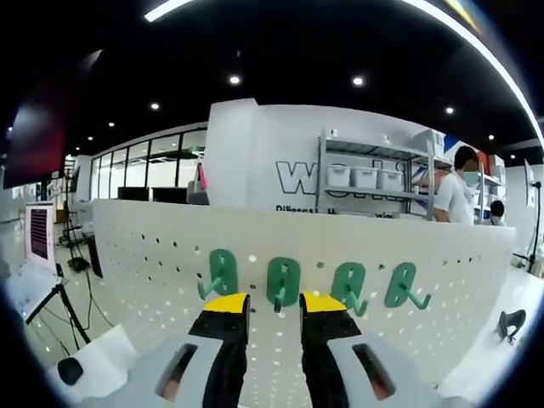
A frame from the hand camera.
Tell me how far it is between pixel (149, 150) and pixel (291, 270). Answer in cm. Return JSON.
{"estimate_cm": 474.3}
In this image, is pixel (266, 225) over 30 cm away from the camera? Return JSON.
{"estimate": false}
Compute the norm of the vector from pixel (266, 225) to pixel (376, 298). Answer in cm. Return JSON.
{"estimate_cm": 11.3}
